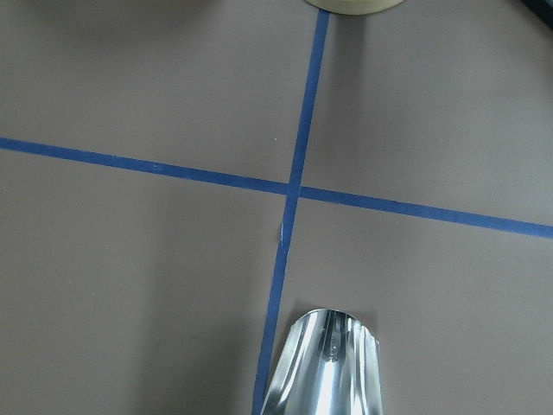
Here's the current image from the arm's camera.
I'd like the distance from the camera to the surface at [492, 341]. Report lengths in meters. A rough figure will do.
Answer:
Its depth is about 0.34 meters.
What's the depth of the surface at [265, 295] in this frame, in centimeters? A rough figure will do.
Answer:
35 centimeters from the camera.
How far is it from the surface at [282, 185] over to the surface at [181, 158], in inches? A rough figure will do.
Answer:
I'd say 4 inches.
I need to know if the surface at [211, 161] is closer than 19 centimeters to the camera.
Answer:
no
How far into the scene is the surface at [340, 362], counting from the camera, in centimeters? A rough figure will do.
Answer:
About 33 centimeters.
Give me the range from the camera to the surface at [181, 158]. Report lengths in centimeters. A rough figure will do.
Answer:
Estimated at 35 centimeters.
